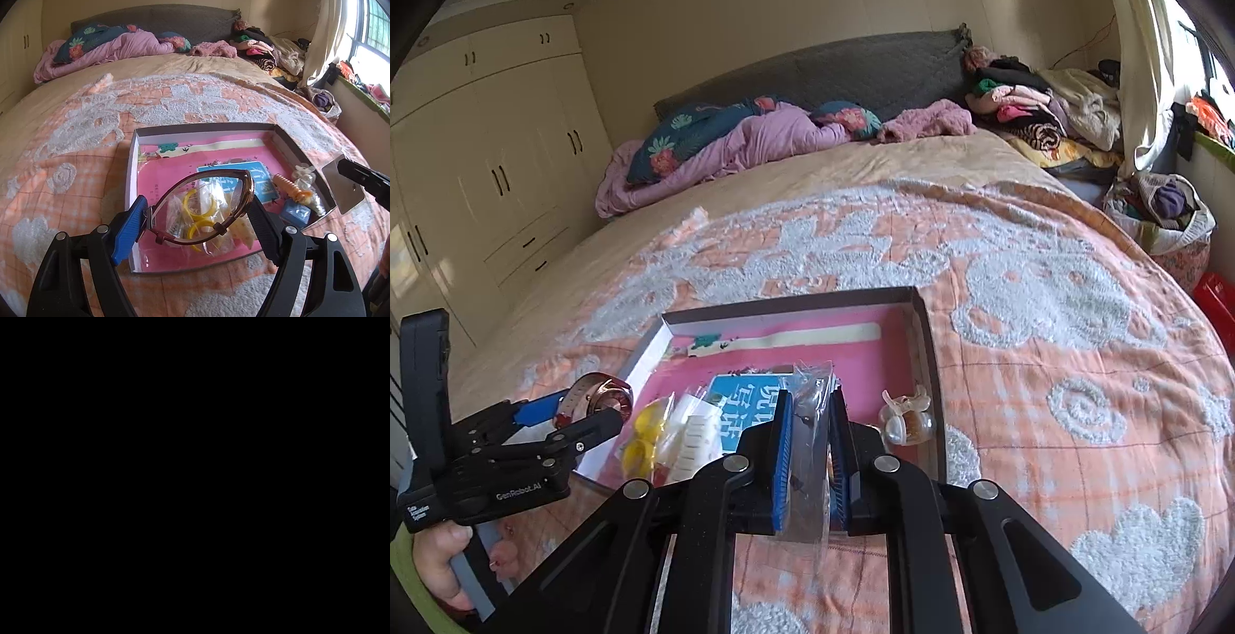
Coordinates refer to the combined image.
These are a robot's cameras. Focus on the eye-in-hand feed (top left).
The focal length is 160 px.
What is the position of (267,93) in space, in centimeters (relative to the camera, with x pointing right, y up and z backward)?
(29.5, 26.7, -56.4)

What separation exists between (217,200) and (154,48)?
135.9cm

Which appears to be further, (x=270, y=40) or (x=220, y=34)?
(x=220, y=34)

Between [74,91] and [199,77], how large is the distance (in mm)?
588

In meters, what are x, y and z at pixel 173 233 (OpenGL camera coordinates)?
(-0.023, -0.080, -0.155)

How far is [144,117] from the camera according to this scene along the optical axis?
0.354m

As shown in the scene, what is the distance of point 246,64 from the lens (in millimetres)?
1035

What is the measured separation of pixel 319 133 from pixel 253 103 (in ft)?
0.803

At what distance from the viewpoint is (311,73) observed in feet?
3.677

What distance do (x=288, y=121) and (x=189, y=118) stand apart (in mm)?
302

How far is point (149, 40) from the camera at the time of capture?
1.026m

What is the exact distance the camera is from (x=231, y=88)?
1.852ft

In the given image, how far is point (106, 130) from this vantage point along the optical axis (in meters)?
0.307

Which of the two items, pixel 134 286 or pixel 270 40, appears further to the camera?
pixel 270 40

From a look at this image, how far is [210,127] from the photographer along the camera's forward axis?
29.8 centimetres

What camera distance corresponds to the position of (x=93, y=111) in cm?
37.2

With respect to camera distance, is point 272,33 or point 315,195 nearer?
point 315,195
